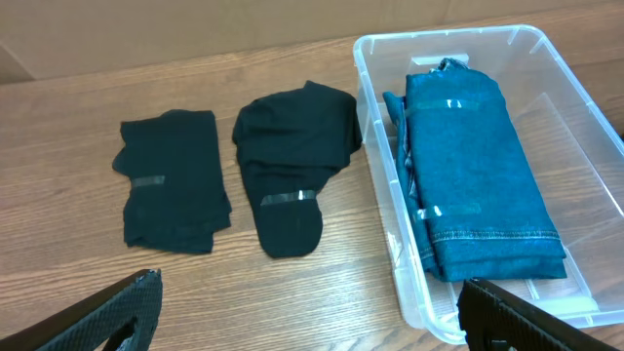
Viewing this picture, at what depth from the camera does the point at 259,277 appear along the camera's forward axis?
41.3cm

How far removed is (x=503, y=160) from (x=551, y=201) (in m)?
0.112

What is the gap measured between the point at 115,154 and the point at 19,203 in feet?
0.480

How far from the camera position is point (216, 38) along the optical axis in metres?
0.594

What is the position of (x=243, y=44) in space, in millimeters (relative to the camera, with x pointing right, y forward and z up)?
(-137, 616, 258)

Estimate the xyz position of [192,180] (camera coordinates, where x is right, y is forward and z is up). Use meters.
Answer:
(-0.176, 0.461, -0.006)

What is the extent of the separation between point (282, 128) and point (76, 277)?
0.343 meters

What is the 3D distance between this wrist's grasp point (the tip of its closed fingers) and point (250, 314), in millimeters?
336

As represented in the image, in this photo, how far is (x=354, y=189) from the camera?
476mm

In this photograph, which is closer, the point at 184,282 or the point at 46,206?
the point at 184,282

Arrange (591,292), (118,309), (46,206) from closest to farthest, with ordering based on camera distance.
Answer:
(118,309) < (591,292) < (46,206)

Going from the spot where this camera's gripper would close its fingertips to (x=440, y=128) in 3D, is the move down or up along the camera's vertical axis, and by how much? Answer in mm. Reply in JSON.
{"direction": "up", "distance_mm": 98}

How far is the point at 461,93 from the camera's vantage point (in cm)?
43.9

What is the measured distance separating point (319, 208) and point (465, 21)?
0.544 m

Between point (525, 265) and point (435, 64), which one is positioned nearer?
point (525, 265)

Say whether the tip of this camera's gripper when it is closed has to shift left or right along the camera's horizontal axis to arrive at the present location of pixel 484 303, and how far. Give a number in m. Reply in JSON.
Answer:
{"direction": "right", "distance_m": 0.046}

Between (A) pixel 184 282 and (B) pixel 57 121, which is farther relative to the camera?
(B) pixel 57 121

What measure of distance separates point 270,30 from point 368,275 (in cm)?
47.6

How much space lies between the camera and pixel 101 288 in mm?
407

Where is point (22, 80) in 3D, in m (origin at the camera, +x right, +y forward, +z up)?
(-0.539, 0.582, 0.178)

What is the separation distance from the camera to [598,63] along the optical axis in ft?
2.010

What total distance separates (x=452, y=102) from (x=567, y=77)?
0.475ft

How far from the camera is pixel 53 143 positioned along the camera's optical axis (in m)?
0.517

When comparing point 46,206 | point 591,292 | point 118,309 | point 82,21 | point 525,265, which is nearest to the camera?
point 118,309

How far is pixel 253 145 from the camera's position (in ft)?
1.560

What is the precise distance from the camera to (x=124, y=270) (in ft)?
1.370

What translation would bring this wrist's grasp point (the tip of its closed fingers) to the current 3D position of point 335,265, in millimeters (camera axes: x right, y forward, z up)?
(31, 326, -85)
